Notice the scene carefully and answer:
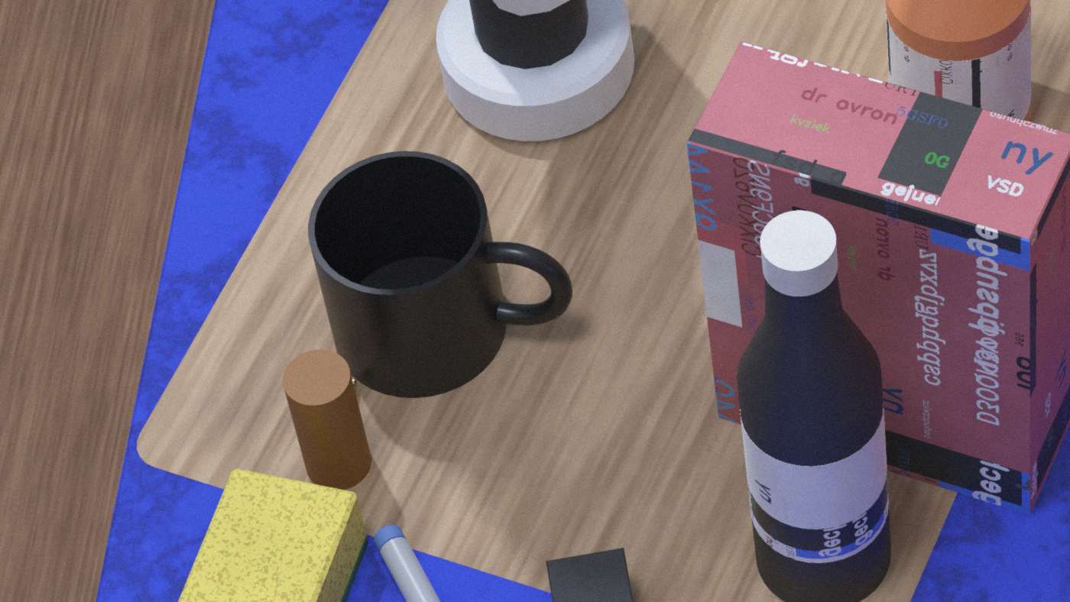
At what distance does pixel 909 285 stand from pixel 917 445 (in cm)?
12.0

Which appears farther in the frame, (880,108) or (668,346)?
(668,346)

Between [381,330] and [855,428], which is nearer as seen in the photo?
[855,428]

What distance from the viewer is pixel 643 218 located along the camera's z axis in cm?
182.7

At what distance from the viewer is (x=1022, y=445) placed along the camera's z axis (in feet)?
5.457

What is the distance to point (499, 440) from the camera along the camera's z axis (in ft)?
5.775

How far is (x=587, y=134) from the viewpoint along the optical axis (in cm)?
186.1

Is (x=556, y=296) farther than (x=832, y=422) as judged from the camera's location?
Yes

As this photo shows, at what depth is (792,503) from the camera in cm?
162.2

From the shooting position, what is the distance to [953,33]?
5.730ft

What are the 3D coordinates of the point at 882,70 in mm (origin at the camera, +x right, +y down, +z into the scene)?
(168, -112, 1865)

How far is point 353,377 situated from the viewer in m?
1.790

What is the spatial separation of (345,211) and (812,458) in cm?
29.3

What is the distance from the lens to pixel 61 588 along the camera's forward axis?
281.4 cm

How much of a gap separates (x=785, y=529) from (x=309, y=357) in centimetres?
23.1

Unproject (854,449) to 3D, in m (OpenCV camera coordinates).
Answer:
(0.132, 0.062, 1.595)

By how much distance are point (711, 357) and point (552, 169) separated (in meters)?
0.137
